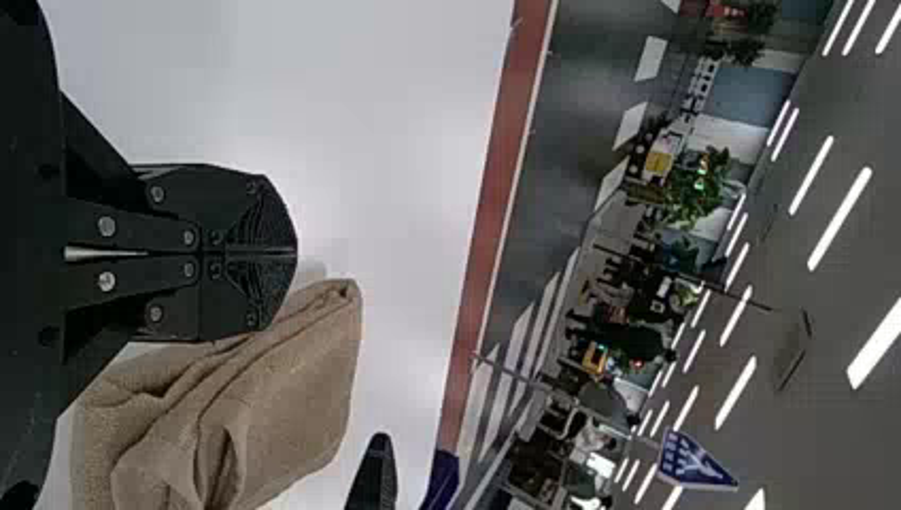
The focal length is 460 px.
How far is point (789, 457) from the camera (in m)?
4.21
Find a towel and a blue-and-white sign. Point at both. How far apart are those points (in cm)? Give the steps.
Towel: pixel (211, 421), depth: about 28.0 cm
Blue-and-white sign: pixel (689, 468), depth: about 299.6 cm
Offset in the image plane: about 216.0 cm
Depth offset = 299.6 - 28.0 = 271.6 cm
Total distance = sqrt(offset in the image plane^2 + depth offset^2) = sqrt(216.0^2 + 271.6^2) = 347.0 cm
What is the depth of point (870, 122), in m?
5.53
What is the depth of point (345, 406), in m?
0.42
